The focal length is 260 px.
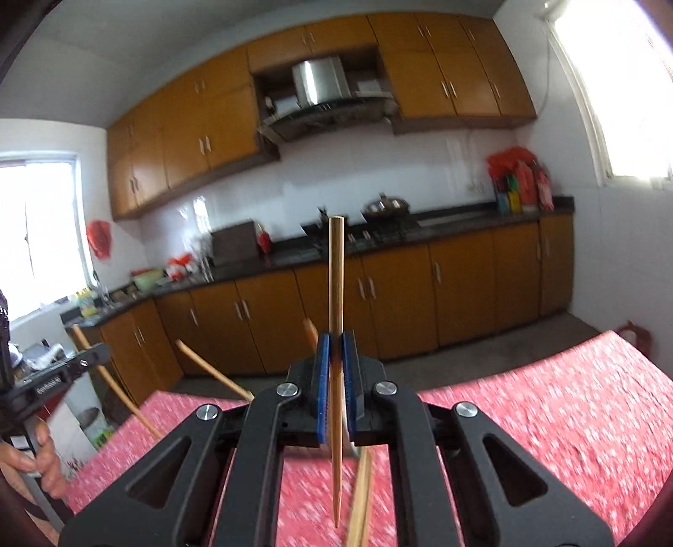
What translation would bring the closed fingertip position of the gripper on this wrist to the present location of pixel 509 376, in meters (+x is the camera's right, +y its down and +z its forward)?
(0.336, 0.163, 0.265)

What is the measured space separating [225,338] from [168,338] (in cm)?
53.9

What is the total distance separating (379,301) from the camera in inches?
56.22

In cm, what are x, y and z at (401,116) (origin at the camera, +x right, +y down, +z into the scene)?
(40.8, -97.8, 137.5)

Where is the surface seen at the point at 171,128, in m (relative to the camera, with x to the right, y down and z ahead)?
(-1.246, -1.100, 1.445)

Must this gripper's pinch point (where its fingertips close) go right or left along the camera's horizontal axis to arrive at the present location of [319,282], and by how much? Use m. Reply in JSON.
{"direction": "left", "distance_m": 0.092}

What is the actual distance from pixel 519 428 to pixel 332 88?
1.854 m

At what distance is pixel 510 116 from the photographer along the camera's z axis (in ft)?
4.167

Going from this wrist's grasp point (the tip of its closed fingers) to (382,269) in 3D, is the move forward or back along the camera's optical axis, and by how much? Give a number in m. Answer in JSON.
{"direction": "forward", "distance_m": 1.253}

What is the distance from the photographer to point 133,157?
4.960ft

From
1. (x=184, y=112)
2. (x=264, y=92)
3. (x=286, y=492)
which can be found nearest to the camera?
(x=286, y=492)

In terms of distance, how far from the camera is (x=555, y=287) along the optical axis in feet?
4.283

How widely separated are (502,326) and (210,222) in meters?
2.343

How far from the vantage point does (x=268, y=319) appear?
4.938ft

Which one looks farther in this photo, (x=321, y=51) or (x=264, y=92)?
(x=264, y=92)

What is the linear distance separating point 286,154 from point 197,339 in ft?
4.939

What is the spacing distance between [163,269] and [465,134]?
284.4 centimetres

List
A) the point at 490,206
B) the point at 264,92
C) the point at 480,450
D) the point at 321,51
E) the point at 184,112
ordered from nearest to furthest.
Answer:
the point at 480,450
the point at 321,51
the point at 184,112
the point at 264,92
the point at 490,206

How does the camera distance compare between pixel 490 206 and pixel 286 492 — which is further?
pixel 490 206

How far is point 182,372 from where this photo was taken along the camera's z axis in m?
1.687

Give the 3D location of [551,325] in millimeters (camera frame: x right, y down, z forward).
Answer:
(1498, 362, 1321)

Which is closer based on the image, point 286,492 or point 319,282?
point 286,492

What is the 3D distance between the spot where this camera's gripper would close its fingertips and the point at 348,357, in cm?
3.3

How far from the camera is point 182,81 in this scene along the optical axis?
52.77 inches

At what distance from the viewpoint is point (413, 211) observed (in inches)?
72.18

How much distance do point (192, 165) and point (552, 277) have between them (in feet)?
8.481

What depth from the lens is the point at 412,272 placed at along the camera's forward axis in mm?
1374
